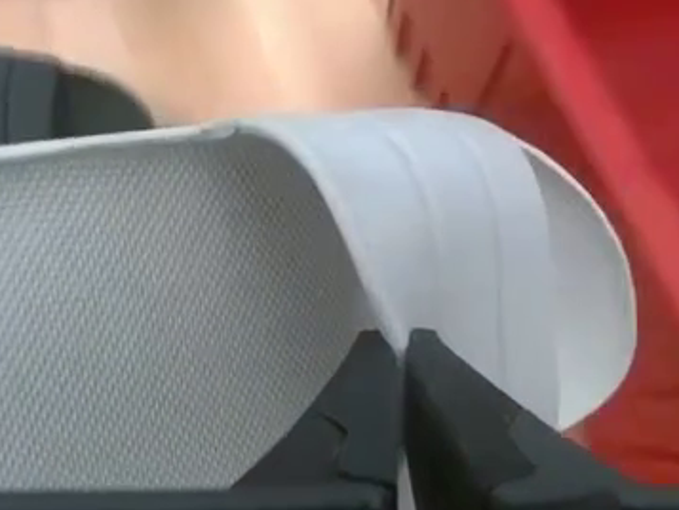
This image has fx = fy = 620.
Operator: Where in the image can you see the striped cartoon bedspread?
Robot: No striped cartoon bedspread visible
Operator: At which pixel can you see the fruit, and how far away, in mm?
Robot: No fruit in view
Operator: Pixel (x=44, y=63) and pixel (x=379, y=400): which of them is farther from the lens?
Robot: Pixel (x=44, y=63)
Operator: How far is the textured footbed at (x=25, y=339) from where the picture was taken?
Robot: 134 mm
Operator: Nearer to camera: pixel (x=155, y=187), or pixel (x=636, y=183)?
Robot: Pixel (x=155, y=187)
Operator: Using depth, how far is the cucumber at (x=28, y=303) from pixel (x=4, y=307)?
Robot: Not in the image
